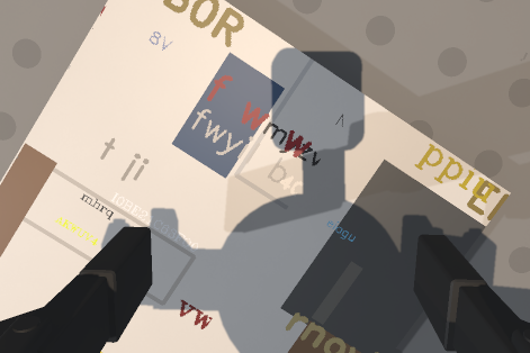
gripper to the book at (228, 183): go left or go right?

It's left for the book at (228, 183).

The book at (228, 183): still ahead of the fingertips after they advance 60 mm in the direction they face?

No.

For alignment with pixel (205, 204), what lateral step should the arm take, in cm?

2.9 cm left, approximately.

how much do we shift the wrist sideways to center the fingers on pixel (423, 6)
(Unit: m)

Best guess: 0.052 m right.

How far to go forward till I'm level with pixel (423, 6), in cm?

Around 4.2 cm forward.

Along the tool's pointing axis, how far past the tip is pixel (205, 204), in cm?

About 2.6 cm along the axis.

